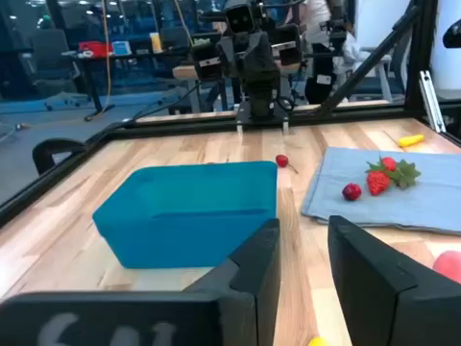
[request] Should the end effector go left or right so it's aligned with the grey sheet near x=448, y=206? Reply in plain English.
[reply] It's right for the grey sheet near x=448, y=206.
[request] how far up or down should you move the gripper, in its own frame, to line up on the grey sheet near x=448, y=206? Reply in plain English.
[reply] Move the gripper 4.5 inches down.
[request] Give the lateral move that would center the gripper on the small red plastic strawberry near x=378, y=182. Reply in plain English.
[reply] My estimate is 5.4 inches to the right.
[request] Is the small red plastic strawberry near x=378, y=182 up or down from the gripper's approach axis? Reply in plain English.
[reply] It's down in the gripper's frame.
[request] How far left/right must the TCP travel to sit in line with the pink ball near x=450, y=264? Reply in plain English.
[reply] Approximately 6.0 inches to the right.
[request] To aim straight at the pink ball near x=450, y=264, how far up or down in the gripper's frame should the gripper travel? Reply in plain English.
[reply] Target offset 4.6 inches down.
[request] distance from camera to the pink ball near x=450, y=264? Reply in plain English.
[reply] It's about 11.1 inches away.
